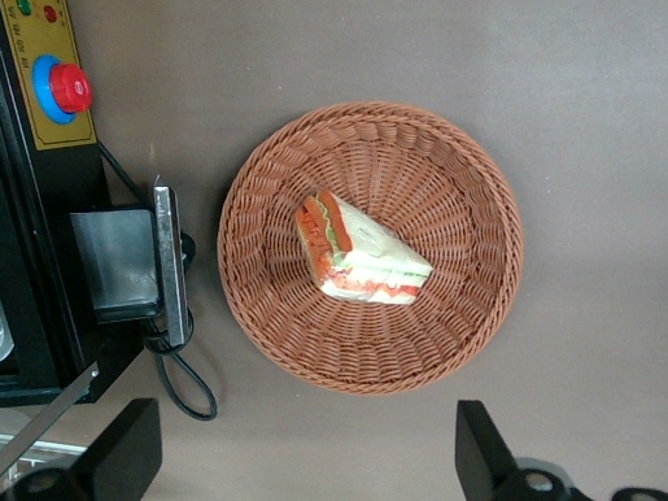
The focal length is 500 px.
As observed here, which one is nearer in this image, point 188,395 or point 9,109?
point 9,109

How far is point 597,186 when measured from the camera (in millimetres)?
506

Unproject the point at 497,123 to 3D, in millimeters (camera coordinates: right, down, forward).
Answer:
(163, -126, 494)

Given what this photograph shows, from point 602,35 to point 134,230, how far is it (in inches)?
18.97

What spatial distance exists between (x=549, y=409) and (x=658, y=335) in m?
0.146

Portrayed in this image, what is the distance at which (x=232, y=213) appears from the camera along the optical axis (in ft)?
1.567

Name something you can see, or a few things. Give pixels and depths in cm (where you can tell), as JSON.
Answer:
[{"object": "sandwich", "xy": [367, 260], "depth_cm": 41.4}, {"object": "basket", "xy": [450, 160], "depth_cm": 47.4}, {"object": "cable", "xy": [204, 387]}]

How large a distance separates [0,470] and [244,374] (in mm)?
283

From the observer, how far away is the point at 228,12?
48.1 centimetres

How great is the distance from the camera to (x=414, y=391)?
1.913 ft

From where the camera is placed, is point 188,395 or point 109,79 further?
point 188,395

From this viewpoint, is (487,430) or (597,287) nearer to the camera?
(487,430)

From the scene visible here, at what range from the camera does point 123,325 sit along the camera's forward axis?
1.743 ft

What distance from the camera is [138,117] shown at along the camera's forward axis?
0.513 m

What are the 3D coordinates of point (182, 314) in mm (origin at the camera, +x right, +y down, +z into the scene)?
(-145, 61, 486)

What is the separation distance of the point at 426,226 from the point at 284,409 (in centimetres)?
27.6

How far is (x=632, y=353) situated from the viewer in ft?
1.820

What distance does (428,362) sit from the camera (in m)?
0.519
